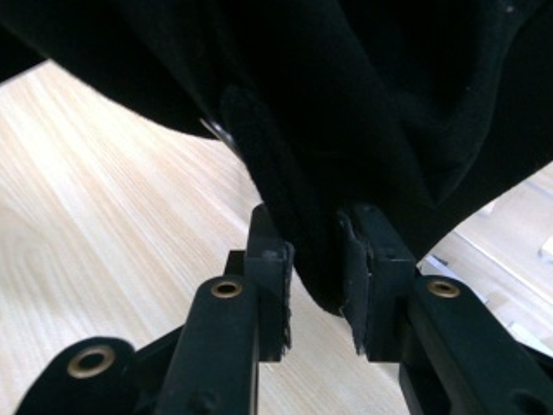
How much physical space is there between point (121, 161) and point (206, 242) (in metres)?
0.110

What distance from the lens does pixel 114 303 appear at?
0.767 feet

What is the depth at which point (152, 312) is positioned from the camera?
22.8 cm

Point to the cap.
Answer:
(322,104)

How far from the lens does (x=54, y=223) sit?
0.900ft

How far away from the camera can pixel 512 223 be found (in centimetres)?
21.4

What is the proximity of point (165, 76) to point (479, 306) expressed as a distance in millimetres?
75

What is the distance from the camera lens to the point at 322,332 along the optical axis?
0.694ft

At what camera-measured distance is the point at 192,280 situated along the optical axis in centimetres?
23.7

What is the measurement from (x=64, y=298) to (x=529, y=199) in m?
0.281

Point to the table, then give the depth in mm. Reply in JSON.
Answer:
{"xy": [71, 225], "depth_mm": 271}

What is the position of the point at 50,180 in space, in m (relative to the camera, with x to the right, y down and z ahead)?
(-0.179, -0.021, 0.298)

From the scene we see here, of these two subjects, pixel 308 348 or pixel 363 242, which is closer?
pixel 363 242

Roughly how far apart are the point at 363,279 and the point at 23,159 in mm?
334

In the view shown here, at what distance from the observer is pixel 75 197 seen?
28.5 cm

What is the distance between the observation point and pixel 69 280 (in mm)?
247

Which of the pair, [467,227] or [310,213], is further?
[467,227]

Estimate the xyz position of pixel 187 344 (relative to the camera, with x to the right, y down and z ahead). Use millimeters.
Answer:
(-13, 21, 57)

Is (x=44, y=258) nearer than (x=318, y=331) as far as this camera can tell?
No
